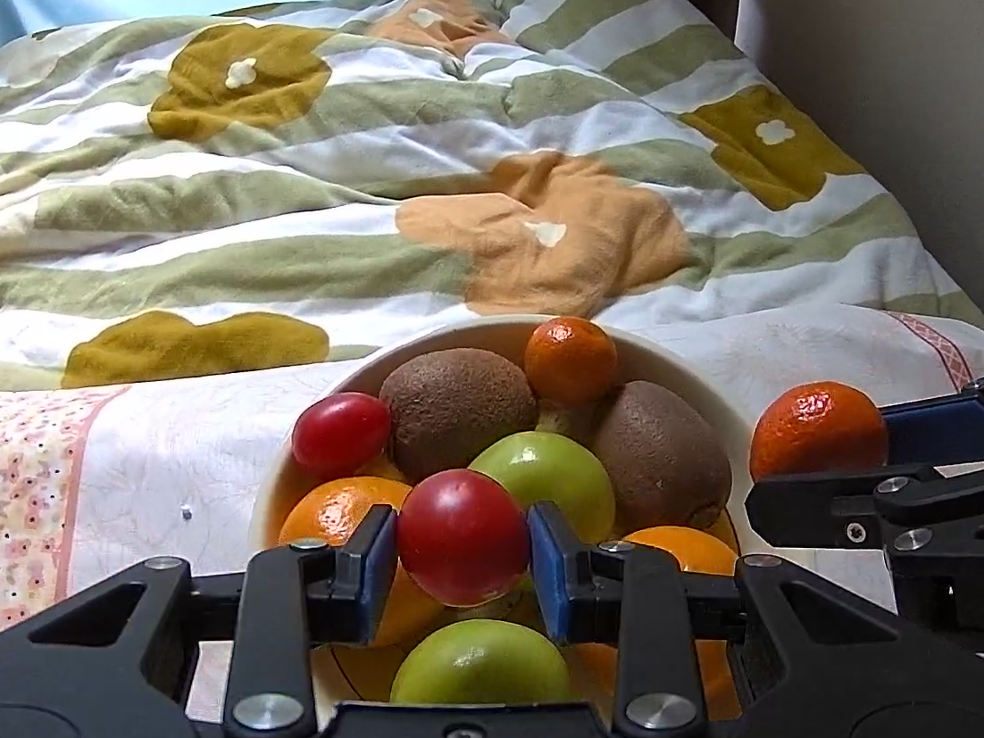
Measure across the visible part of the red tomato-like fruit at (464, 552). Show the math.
Real size ~ 3.2 cm
Edge pixels: (451, 471), (474, 605)
Size in the image = sqrt((474 - 451)**2 + (605 - 471)**2) = 136 px
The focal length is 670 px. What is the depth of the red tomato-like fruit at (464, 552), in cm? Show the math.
Distance from the camera = focal length * real size / size in the image = 670 * 3.2 / 136 = 15.8 cm
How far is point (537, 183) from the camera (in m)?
0.70
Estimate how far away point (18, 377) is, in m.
0.53
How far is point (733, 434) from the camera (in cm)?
25.1
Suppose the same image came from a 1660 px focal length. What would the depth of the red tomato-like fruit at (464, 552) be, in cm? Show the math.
Distance from the camera = focal length * real size / size in the image = 1660 * 3.2 / 136 = 39.1 cm
